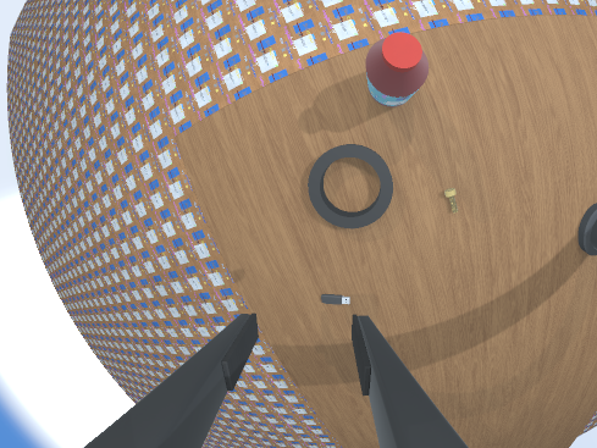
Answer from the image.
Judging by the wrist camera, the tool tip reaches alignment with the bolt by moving up.
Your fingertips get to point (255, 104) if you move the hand 86 millimeters to the left, 193 millimeters up and 235 millimeters forward.
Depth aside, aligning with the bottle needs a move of 63 millimeters to the right and 162 millimeters up.
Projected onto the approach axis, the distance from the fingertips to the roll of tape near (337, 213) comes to 231 millimeters.
